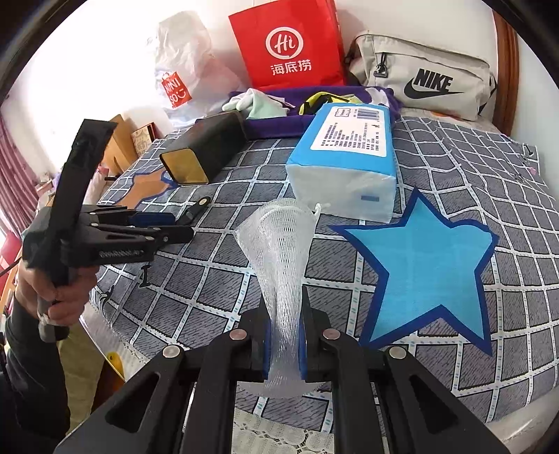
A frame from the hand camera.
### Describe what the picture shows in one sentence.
A black gripper holds a sheer white item over a table with a dark tile-patterned cover, with a blue and white box and several bags further back and a hand holding another black device on the left.

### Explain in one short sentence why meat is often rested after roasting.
Resting lets the juices settle back through the meat so that less runs out when it is cut.

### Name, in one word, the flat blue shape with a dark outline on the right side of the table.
Star

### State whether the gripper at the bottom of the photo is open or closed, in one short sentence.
The gripper is nearly closed, with its fingers close together around a thin white piece of material.

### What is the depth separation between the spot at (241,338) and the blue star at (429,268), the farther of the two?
~6.3 centimeters

